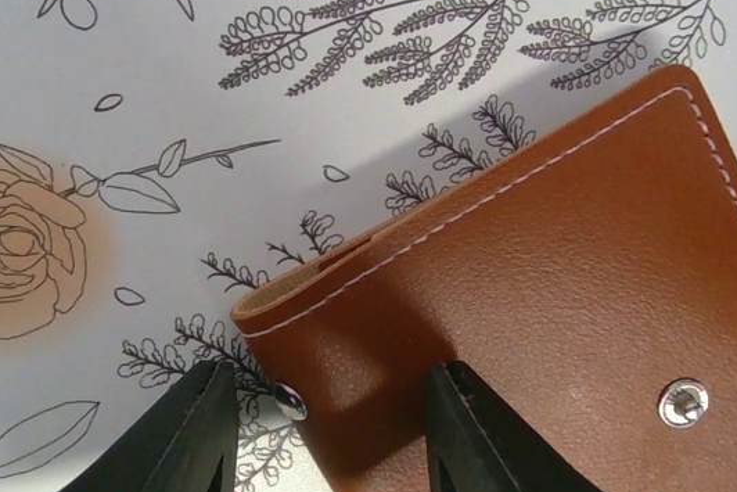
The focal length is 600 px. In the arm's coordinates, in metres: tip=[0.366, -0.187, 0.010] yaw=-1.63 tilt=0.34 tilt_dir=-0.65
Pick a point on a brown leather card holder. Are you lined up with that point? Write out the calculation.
Brown leather card holder: pixel (582, 275)
Going straight down, the gripper lands at: (334, 394)
Error right in the image: about 0.038 m
Error up in the image: about 0.018 m
Image right, in the arm's axes = (cos(yaw), sin(yaw)) = (cos(-1.63), sin(-1.63)) = (-0.059, -0.998)
Image up, in the arm's axes = (-sin(yaw), cos(yaw)) = (0.998, -0.059)
Move = error right * image right + error up * image up = 0.038 * (-0.059, -0.998) + 0.018 * (0.998, -0.059) = (0.016, -0.039) m
Target = tip + move = (0.366, -0.187) + (0.016, -0.039) = (0.382, -0.226) m
Distance to move = sqrt(0.016^2 + (-0.039)^2) = 0.042 m
Lined up (within 0.02 m)? 0.042 >= 0.02, so no
